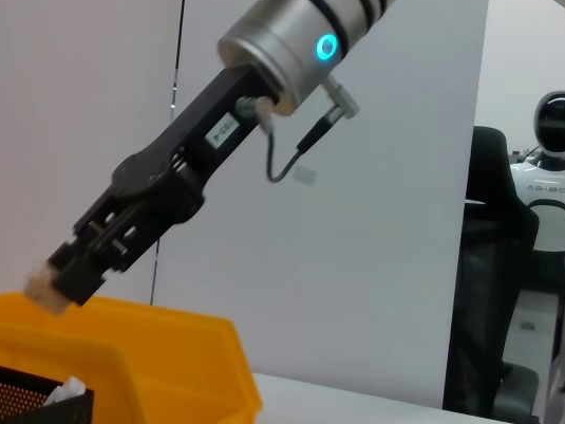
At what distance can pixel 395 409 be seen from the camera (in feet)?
2.38

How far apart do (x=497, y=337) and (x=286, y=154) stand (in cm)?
81.9

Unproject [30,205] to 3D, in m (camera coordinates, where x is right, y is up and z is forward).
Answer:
(-0.255, 0.006, 0.660)

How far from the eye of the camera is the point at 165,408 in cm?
50.6

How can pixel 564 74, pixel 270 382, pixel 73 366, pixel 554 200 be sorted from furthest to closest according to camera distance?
pixel 564 74 > pixel 554 200 > pixel 270 382 > pixel 73 366

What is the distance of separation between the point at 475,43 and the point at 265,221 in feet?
1.12

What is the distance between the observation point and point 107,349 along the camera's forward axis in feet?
1.25

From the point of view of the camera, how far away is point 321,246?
32.43 inches

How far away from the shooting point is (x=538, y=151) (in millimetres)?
2406

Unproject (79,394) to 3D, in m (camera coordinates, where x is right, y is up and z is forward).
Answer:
(-0.100, -0.090, 0.320)

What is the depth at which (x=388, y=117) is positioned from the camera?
805 millimetres

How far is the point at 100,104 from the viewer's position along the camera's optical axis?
2.452 ft

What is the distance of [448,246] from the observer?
78.0cm

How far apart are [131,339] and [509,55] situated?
8.561ft

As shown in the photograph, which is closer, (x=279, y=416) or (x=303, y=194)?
(x=279, y=416)

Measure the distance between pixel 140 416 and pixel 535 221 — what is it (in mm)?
1315

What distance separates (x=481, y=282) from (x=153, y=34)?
1.01m

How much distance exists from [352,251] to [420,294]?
0.328 ft

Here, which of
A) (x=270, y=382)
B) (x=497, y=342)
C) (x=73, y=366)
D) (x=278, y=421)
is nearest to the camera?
(x=73, y=366)

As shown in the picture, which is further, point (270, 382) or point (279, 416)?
point (270, 382)

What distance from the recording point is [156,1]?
83.2 cm

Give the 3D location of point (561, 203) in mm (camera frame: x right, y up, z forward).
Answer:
(972, 29, 2244)
